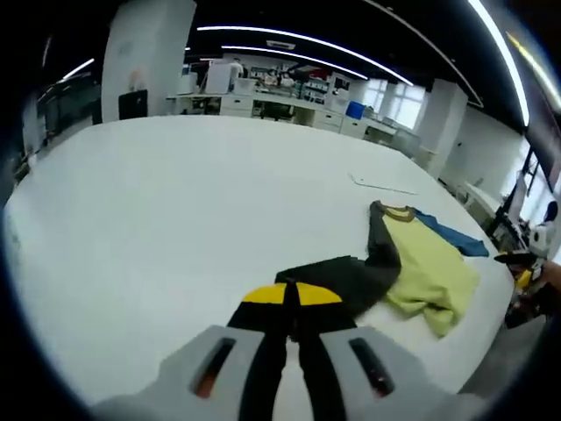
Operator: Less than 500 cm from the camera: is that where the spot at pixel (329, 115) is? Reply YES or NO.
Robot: YES
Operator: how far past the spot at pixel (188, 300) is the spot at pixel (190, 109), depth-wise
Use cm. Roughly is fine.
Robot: 209 cm
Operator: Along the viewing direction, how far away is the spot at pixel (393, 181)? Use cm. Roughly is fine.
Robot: 61 cm
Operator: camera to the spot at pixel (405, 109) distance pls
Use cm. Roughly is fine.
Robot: 440 cm
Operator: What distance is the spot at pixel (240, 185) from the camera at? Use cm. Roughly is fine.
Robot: 38 cm
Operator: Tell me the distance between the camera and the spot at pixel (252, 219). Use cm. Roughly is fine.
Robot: 31 cm
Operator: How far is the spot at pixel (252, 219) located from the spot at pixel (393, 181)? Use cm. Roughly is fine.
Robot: 55 cm
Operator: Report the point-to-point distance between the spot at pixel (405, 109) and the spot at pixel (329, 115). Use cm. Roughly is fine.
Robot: 425 cm
